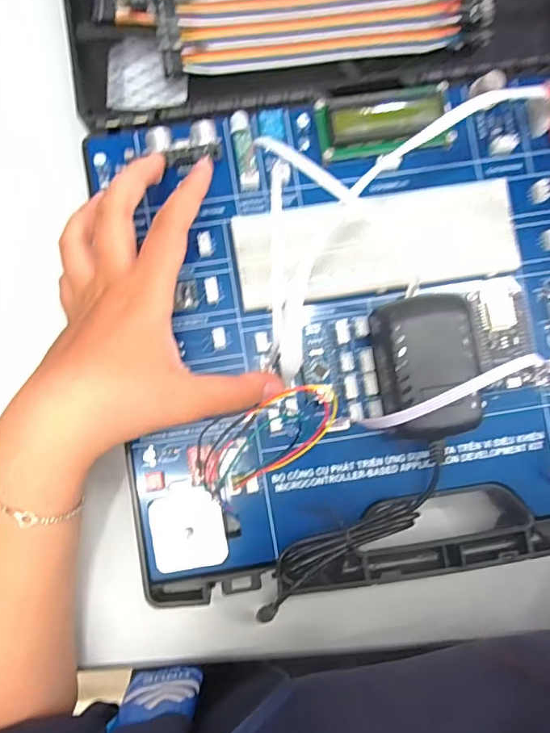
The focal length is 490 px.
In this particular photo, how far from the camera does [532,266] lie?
31.0cm

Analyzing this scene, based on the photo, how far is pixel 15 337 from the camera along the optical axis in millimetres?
344

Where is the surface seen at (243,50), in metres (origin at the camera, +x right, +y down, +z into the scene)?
(-0.022, -0.207, 0.351)

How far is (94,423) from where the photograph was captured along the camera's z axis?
223 mm

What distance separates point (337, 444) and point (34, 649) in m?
0.203

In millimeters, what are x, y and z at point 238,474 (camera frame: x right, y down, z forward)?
(-21, 64, 280)

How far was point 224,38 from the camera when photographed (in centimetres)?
34.6

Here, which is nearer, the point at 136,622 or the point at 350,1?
the point at 136,622

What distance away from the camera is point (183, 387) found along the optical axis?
245 mm

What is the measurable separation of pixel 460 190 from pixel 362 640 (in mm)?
294

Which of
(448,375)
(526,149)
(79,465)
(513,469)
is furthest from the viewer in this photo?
(526,149)

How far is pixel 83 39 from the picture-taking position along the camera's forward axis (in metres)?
0.331

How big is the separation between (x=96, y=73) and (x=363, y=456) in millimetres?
306

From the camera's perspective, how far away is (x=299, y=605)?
0.312 m

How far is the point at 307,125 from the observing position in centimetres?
31.4

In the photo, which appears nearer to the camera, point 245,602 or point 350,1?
point 245,602

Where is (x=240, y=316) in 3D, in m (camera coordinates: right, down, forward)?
(-0.021, -0.028, 0.300)

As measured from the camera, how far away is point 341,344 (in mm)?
296

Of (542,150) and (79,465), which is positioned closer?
(79,465)

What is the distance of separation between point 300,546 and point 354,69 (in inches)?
12.04

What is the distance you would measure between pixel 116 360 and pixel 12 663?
17.0cm

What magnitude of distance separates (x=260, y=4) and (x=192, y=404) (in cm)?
27.6

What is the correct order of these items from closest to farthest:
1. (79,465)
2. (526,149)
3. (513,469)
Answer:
(79,465) < (513,469) < (526,149)
